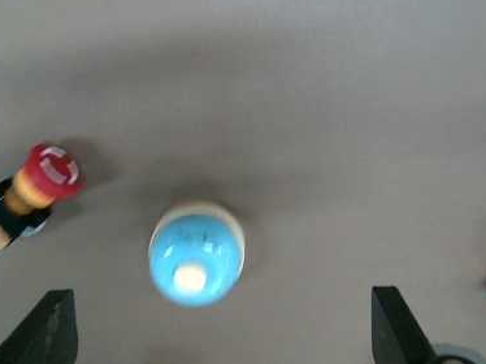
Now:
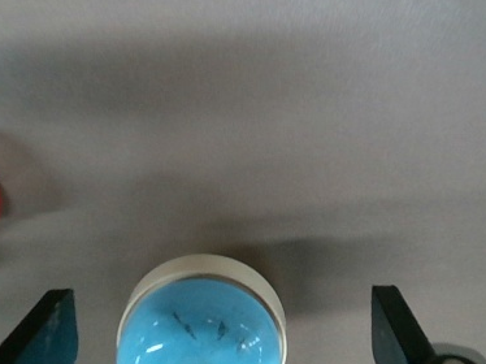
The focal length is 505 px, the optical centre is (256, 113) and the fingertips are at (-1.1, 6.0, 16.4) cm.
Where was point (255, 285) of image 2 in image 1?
[227, 218]
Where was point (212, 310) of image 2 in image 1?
[200, 230]
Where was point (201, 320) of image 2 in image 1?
[194, 236]
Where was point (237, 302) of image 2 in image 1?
[215, 226]
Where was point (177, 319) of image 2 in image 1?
[180, 236]
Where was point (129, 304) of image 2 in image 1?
[154, 233]
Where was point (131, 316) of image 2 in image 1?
[155, 238]
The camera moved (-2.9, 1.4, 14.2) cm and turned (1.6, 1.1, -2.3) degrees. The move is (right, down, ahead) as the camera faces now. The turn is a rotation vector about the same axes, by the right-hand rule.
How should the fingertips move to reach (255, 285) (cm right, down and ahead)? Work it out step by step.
In image 1: (227, 218)
Lens distortion: small
Without the rotation = (227, 218) rotated by (-1.6, -1.1, 2.3) degrees = (213, 231)
Disparity in y = 231 - 285 = -54 px
Pixels from centre = 231 - 113 = 118 px
Depth = (focal length · move down - pixels from centre · move ahead) / disparity = (505 · 1.4 - 118 · 14.2) / (-54) = (707 - 1675.6) / (-54) = -968.6 / (-54) = 17.9 cm
Right of the camera = (x - centre x) · depth / focal length = (255 - 256) · 17.9 / 505 = 0.0 cm
Down from the camera = (y - centre y) · depth / focal length = (285 - 113) · 17.9 / 505 = 6.1 cm
From the fingertips = (right, down, depth) - fingertips = (0.0, 6.1, 17.9) - (-1.1, 6.0, 16.4) = (1.1, 0.1, 1.5) cm
Between the fingers? no
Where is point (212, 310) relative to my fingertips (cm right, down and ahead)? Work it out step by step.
In image 1: (200, 230)
Lens distortion: small
Without the rotation = (200, 230) rotated by (-1.6, -1.1, 2.3) degrees = (185, 243)
Disparity in y = 243 - 310 = -67 px
Pixels from centre = 243 - 113 = 130 px
Depth = (focal length · move down - pixels from centre · move ahead) / disparity = (505 · 1.4 - 130 · 14.2) / (-67) = (707 - 1846) / (-67) = -1139 / (-67) = 17.0 cm
Right of the camera = (x - centre x) · depth / focal length = (212 - 256) · 17.0 / 505 = -1.5 cm
Down from the camera = (y - centre y) · depth / focal length = (310 - 113) · 17.0 / 505 = 6.6 cm
From the fingertips = (right, down, depth) - fingertips = (-1.5, 6.6, 17.0) - (-1.1, 6.0, 16.4) = (-0.4, 0.6, 0.6) cm
Between the fingers? maybe
